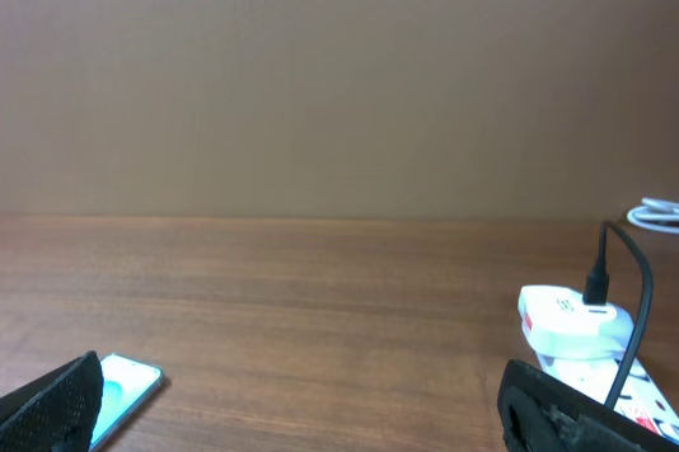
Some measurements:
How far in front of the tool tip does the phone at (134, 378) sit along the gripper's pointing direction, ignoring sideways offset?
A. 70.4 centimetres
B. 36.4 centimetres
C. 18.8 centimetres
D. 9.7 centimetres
C

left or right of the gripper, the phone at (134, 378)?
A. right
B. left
B

